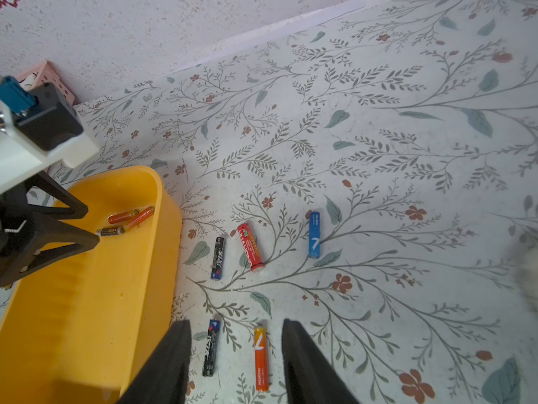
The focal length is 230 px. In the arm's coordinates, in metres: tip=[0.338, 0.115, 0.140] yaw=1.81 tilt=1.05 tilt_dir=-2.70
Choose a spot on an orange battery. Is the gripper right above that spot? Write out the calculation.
Orange battery: pixel (260, 332)
Going straight down, the gripper lands at: (286, 346)
Gap right in the picture ≈ -0.021 m
Gap up in the picture ≈ 0.010 m
Picture right, in the arm's axes = (cos(yaw), sin(yaw)) = (cos(1.81), sin(1.81)) = (-0.237, 0.972)
Picture up, in the arm's axes = (-sin(yaw), cos(yaw)) = (-0.972, -0.237)
Move = gap right × picture right + gap up × picture up = -0.021 × (-0.237, 0.972) + 0.010 × (-0.972, -0.237) = (-0.005, -0.023) m
Target = tip + move = (0.338, 0.115) + (-0.005, -0.023) = (0.333, 0.092) m
Distance to move = √((-0.005)² + (-0.023)²) = 0.024 m
Lined up (within 0.02 m)? 0.024 ≥ 0.02, so no
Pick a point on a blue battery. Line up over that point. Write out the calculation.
Blue battery: pixel (315, 218)
Going straight down, the gripper lands at: (286, 346)
Gap right in the picture ≈ 0.041 m
Gap up in the picture ≈ 0.102 m
Picture right, in the arm's axes = (cos(yaw), sin(yaw)) = (cos(1.81), sin(1.81)) = (-0.237, 0.972)
Picture up, in the arm's axes = (-sin(yaw), cos(yaw)) = (-0.972, -0.237)
Move = gap right × picture right + gap up × picture up = 0.041 × (-0.237, 0.972) + 0.102 × (-0.972, -0.237) = (-0.109, 0.016) m
Target = tip + move = (0.338, 0.115) + (-0.109, 0.016) = (0.229, 0.131) m
Distance to move = √((-0.109)² + 0.016²) = 0.110 m
Lined up before the move (within 0.02 m)? 0.110 ≥ 0.02, so no
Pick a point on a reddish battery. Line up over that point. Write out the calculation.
Reddish battery: pixel (246, 234)
Going straight down, the gripper lands at: (286, 346)
Gap right in the picture ≈ -0.029 m
Gap up in the picture ≈ 0.095 m
Picture right, in the arm's axes = (cos(yaw), sin(yaw)) = (cos(1.81), sin(1.81)) = (-0.237, 0.972)
Picture up, in the arm's axes = (-sin(yaw), cos(yaw)) = (-0.972, -0.237)
Move = gap right × picture right + gap up × picture up = -0.029 × (-0.237, 0.972) + 0.095 × (-0.972, -0.237) = (-0.085, -0.051) m
Target = tip + move = (0.338, 0.115) + (-0.085, -0.051) = (0.253, 0.064) m
Distance to move = √((-0.085)² + (-0.051)²) = 0.099 m
Lined up before the move (within 0.02 m)? 0.099 ≥ 0.02, so no
